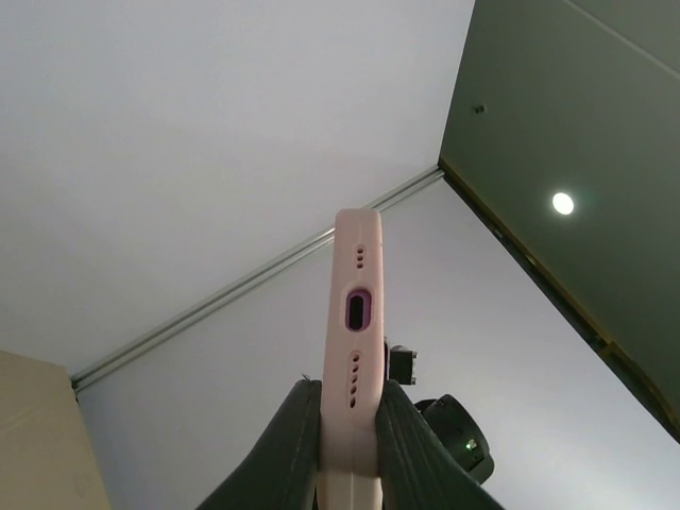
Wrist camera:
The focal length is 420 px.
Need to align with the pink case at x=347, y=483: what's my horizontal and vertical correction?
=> Right by 0 millimeters, down by 1 millimeter
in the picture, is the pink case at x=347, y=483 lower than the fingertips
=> Yes
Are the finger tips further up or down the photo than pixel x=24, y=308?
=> Down
